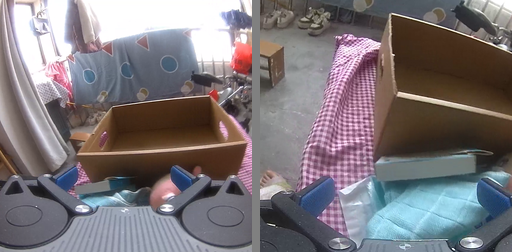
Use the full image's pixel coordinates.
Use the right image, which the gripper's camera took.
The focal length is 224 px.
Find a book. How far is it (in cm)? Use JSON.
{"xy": [426, 167], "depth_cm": 22.9}
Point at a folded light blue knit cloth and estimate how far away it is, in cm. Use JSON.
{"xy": [429, 210], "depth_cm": 19.3}
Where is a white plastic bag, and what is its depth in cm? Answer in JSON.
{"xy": [354, 207], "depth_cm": 24.3}
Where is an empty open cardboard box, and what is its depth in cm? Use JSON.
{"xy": [464, 97], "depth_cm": 48.3}
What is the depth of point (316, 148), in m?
0.269
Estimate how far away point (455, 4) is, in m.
1.545
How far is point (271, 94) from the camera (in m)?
0.916
